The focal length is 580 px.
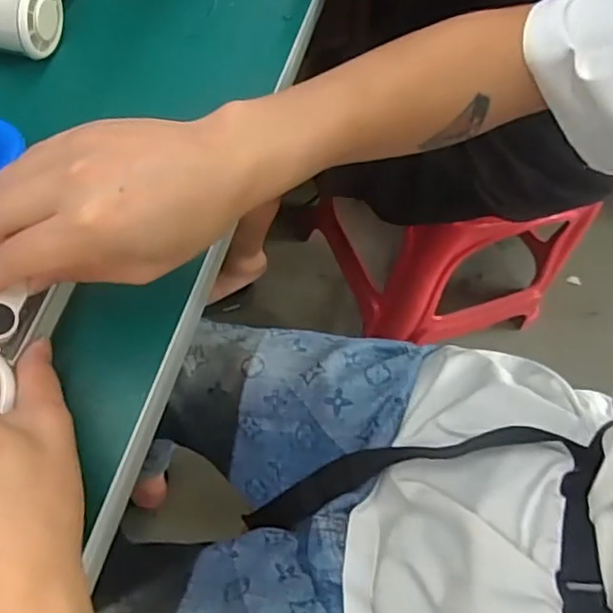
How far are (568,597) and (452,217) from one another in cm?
42.6

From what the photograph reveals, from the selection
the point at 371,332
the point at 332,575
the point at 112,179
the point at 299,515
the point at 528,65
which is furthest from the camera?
the point at 371,332

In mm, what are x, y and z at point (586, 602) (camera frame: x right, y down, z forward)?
(147, 153, 364)

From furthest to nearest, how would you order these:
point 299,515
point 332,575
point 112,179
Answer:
point 299,515 > point 332,575 > point 112,179

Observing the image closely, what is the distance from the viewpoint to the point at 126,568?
0.510 m

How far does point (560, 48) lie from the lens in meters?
0.312

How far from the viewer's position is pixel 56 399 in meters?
0.249

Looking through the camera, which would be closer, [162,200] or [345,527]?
[162,200]

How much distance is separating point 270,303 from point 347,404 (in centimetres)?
66.2

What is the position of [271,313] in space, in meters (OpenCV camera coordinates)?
(-0.072, 0.005, 1.124)

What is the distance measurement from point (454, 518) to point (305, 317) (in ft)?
2.419

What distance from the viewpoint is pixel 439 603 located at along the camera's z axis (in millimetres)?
404

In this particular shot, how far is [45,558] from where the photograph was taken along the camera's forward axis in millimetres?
205

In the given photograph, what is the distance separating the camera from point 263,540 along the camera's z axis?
500mm

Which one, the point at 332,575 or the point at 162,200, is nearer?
the point at 162,200

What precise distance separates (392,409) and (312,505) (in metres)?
0.097

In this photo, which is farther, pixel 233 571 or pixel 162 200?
pixel 233 571

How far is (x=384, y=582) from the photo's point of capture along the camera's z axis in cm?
43.2

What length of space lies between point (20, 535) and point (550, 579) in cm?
30.3

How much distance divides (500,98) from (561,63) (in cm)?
3.5

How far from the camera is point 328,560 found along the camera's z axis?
0.456 meters

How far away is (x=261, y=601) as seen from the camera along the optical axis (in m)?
0.454

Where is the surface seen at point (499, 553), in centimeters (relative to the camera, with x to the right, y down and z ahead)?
(11.1, 14.1, 39.2)
